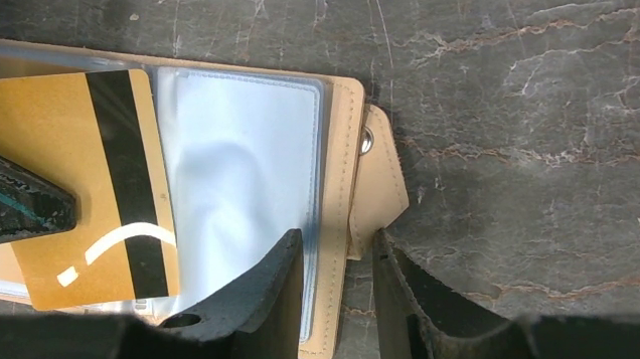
What's the z-distance of the gold card located at [67, 124] from the camera? Answer: Approximately 143 millimeters
Relative to the hand, does the gold card located at [67, 124] fall on the left or right? Answer: Left
